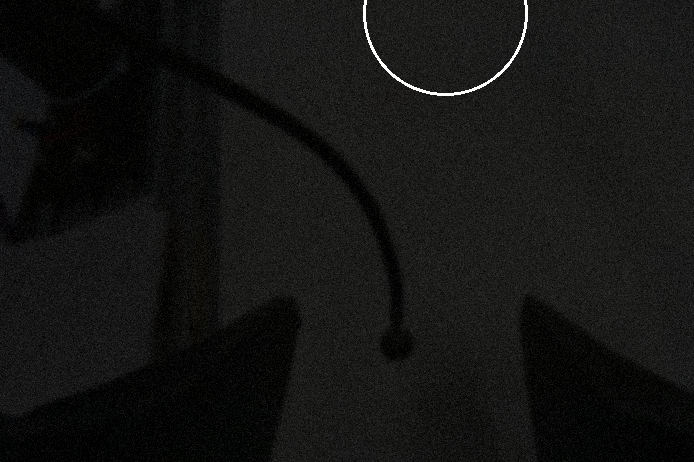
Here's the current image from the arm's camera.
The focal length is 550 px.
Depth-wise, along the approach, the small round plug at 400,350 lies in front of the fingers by 2.5 cm.
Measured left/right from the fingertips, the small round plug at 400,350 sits 0.5 cm to the left.
